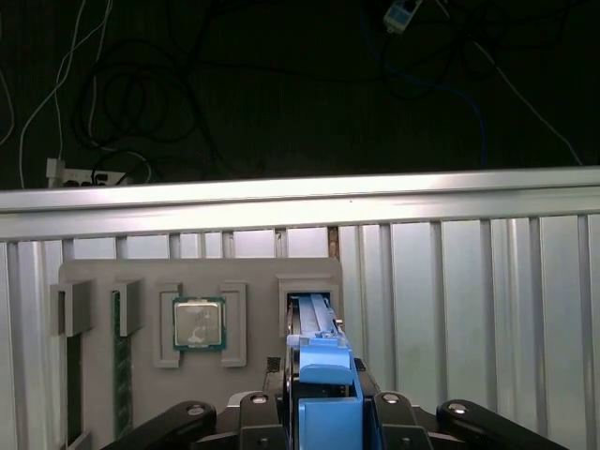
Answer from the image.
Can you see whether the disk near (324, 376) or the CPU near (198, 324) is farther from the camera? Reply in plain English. Measured from the camera, the farther of the disk near (324, 376) and the CPU near (198, 324) is the CPU.
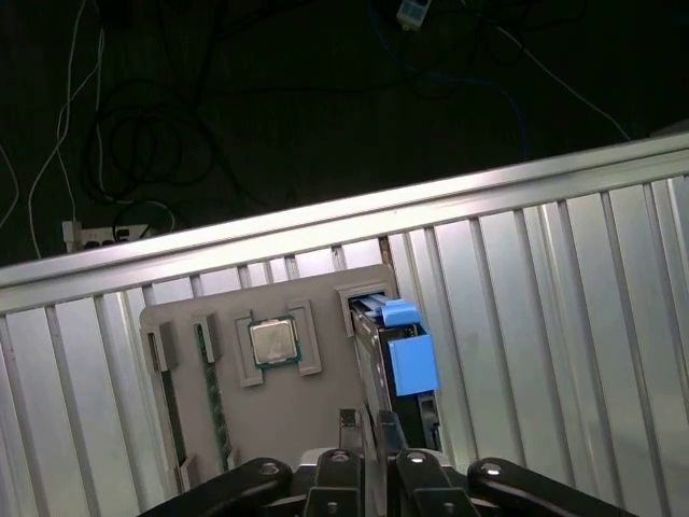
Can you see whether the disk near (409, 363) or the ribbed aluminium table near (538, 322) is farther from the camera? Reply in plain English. Measured from the camera, the farther of the disk near (409, 363) and the ribbed aluminium table near (538, 322) is the ribbed aluminium table.
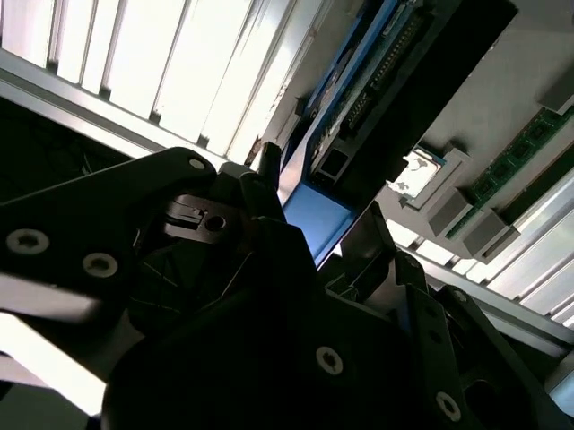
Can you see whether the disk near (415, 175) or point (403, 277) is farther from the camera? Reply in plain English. Measured from the camera, the farther of the disk near (415, 175) and point (403, 277) is the disk near (415, 175).
